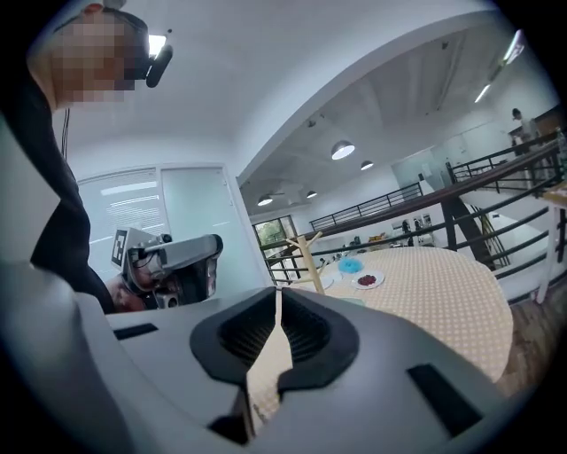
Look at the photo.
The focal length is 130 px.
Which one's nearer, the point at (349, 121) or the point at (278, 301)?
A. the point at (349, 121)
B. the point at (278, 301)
B
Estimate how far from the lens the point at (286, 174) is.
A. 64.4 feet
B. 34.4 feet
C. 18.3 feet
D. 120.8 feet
C
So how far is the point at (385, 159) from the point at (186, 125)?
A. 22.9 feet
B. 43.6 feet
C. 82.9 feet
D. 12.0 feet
A
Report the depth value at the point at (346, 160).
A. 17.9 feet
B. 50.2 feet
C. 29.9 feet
A
